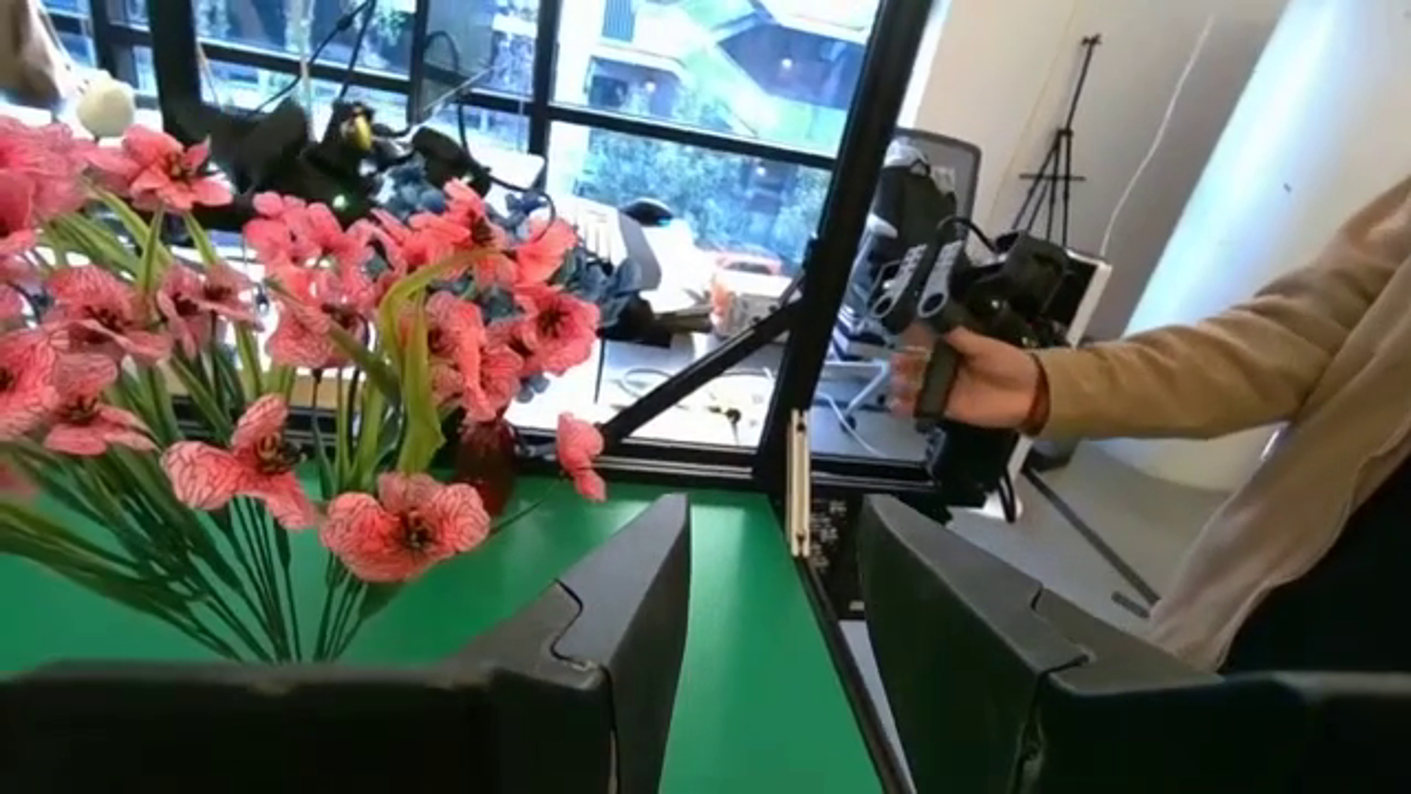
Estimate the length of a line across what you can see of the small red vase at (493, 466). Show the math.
True size: about 5.4 cm
Edge pixels: (457, 466), (514, 466)
Size in the image = 514 - 457 = 57 px
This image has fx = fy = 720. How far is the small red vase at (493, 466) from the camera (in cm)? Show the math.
Depth = focal length * true size / size in the image = 720 * 5.4 / 57 = 68.2 cm
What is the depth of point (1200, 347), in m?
0.576
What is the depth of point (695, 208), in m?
3.649
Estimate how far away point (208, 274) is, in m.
0.279
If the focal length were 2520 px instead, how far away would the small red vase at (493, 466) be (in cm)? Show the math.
Depth = focal length * true size / size in the image = 2520 * 5.4 / 57 = 238.7 cm
